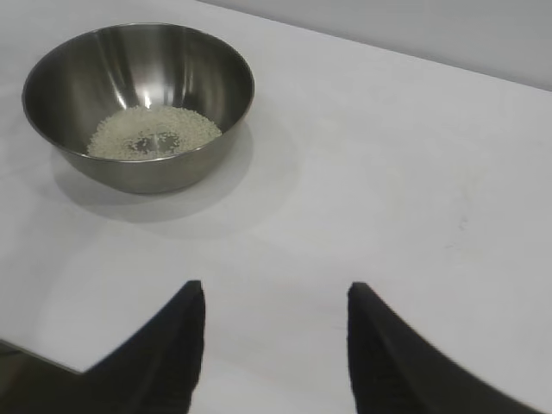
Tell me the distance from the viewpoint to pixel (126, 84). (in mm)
Around 523 millimeters.
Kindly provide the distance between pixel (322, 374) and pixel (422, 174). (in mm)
Around 265 millimeters.
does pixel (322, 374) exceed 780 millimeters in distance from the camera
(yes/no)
No.
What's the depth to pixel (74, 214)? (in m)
Around 0.445 meters.
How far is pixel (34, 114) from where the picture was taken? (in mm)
Around 413 millimeters.
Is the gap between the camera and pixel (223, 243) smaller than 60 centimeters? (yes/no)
Yes.
